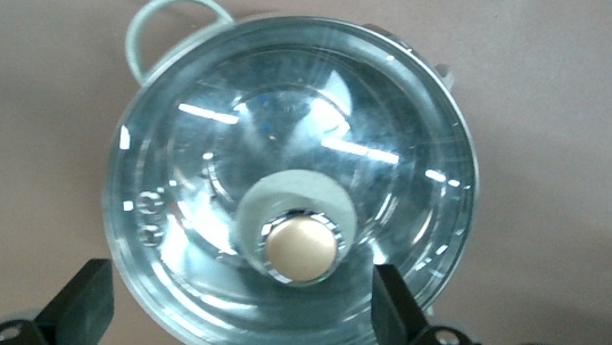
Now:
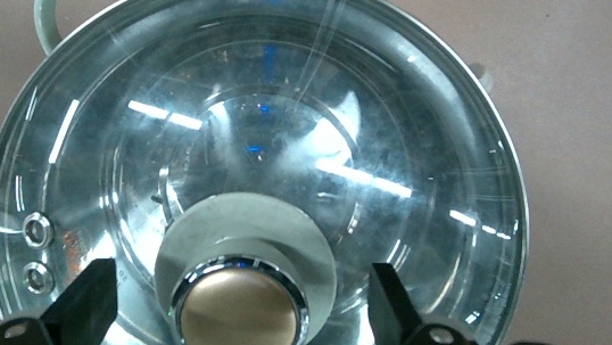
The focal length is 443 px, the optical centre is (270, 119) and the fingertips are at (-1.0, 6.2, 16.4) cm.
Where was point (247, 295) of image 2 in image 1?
[304, 232]
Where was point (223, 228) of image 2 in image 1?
[281, 193]
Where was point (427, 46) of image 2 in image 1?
[402, 58]
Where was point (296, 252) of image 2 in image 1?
[329, 205]
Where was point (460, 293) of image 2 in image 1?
[433, 229]
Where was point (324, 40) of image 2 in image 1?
[326, 52]
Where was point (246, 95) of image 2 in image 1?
[266, 92]
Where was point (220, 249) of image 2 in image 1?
[283, 206]
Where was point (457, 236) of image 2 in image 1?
[431, 189]
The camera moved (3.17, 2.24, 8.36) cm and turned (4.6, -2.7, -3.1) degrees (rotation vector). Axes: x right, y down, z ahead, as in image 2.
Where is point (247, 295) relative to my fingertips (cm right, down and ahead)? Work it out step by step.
In image 1: (304, 232)
Lens distortion: small
With the camera's turn undone = (304, 232) rotated by (-4.6, 2.7, 3.1) degrees = (319, 274)
Shift in x = 319 − 247 = 72 px
Pixels from centre = 319 − 270 = 49 px
Depth = (focal length × move right − pixels from centre × move ahead) / shift = (443 × 3.17 − 49 × 8.36) / 72 = (1404.31 − 409.64) / 72 = 994.67 / 72 = 13.8 cm
Right of the camera = (x − centre x) × depth / focal length = (247 − 270) × 13.8 / 443 = -0.7 cm
Down from the camera = (y − centre y) × depth / focal length = (295 − 119) × 13.8 / 443 = 5.5 cm
From the fingertips = (right, down, depth) − fingertips = (-0.7, 5.5, 13.8) − (-1.0, 6.2, 16.4) = (0.3, -0.7, -2.6) cm
If I closed now, would that point be between the fingertips? maybe
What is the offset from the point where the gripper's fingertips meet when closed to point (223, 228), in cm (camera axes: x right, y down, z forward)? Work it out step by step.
In image 1: (281, 193)
Lens distortion: small
With the camera's turn undone = (281, 193) rotated by (-4.6, 2.7, 3.1) degrees = (297, 231)
Shift in x = 297 − 223 = 74 px
Pixels from centre = 297 − 270 = 27 px
Depth = (focal length × move right − pixels from centre × move ahead) / shift = (443 × 3.17 − 27 × 8.36) / 74 = (1404.31 − 225.72) / 74 = 1178.59 / 74 = 15.9 cm
Right of the camera = (x − centre x) × depth / focal length = (223 − 270) × 15.9 / 443 = -1.7 cm
Down from the camera = (y − centre y) × depth / focal length = (228 − 119) × 15.9 / 443 = 3.9 cm
From the fingertips = (right, down, depth) − fingertips = (-1.7, 3.9, 15.9) − (-1.0, 6.2, 16.4) = (-0.7, -2.3, -0.5) cm
If I closed now, would that point be between the fingertips? no
